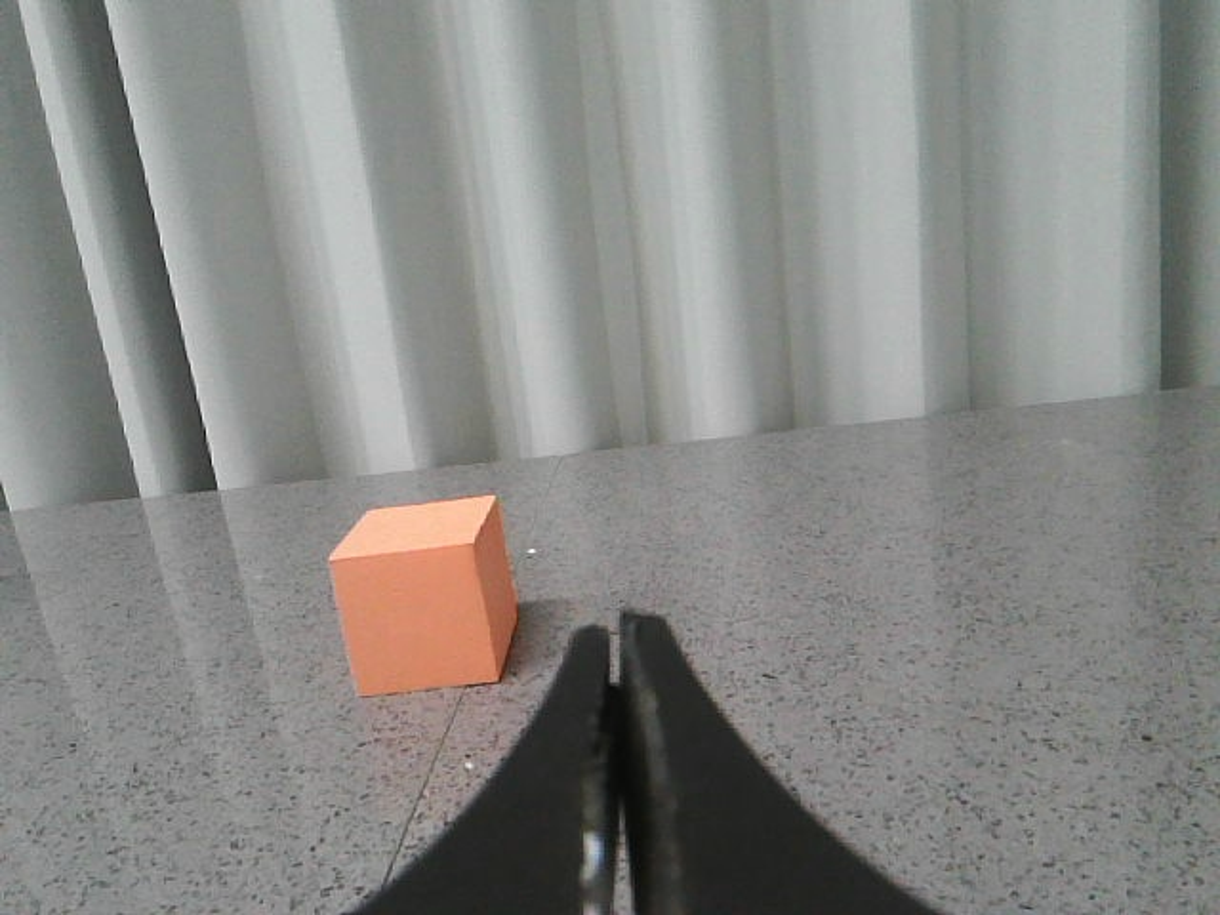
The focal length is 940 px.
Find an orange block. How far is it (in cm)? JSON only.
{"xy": [426, 593], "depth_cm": 38.2}
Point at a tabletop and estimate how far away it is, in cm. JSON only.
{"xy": [477, 732], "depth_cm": 35.4}
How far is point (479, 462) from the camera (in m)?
0.764
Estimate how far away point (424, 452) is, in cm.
72.9
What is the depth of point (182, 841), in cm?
31.1
